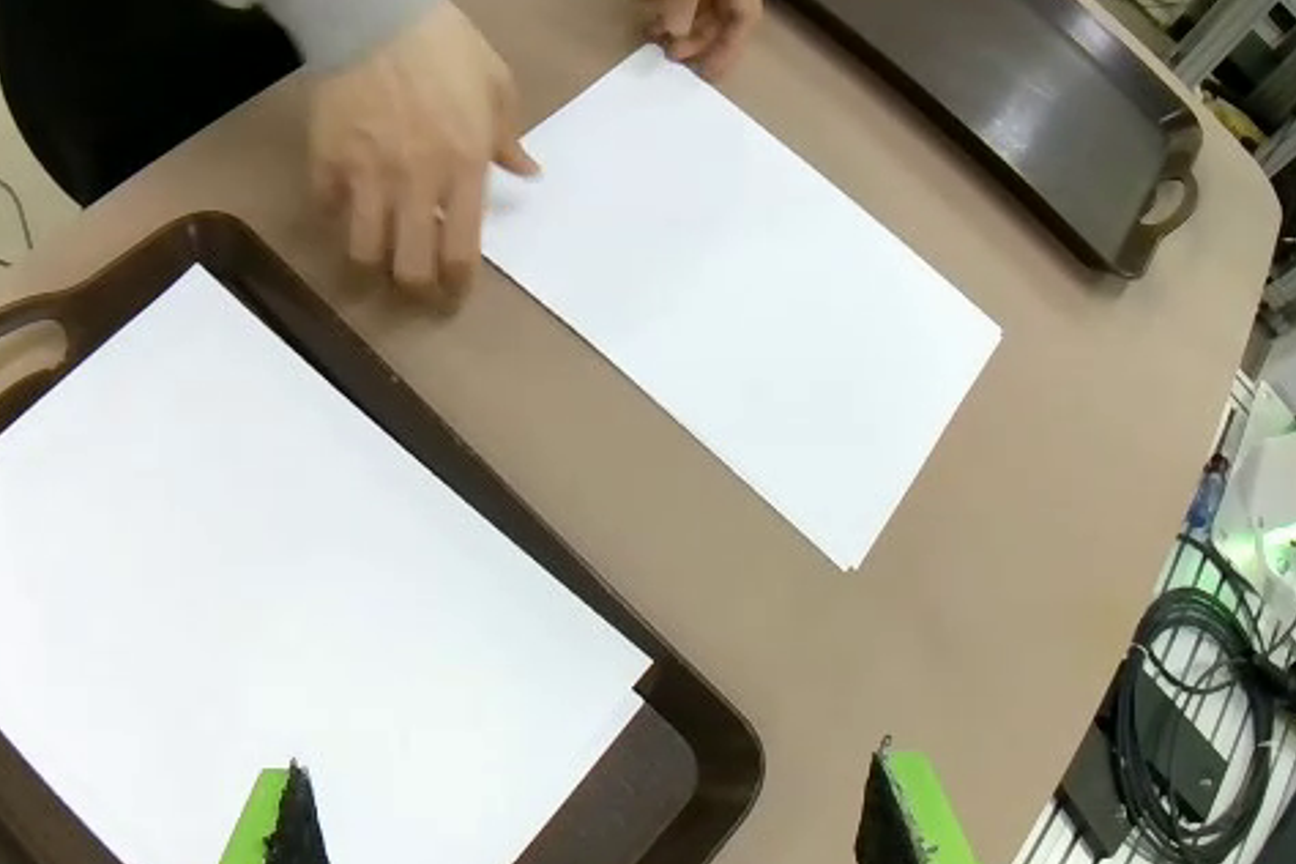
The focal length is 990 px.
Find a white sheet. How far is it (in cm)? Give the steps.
Location: (673, 233)
Edges: (547, 118), (928, 455)
Size in the image = sqrt((928 - 547)**2 + (455 - 118)**2) = 509 px
Actual size ~ 29.8 cm
Distance from the camera = focal length * actual size / size in the image = 990 * 29.8 / 509 = 58.0 cm
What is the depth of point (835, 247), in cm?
57.9
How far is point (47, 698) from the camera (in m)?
0.38
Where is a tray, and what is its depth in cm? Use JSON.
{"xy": [657, 807], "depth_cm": 43.1}
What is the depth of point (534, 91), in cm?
56.9
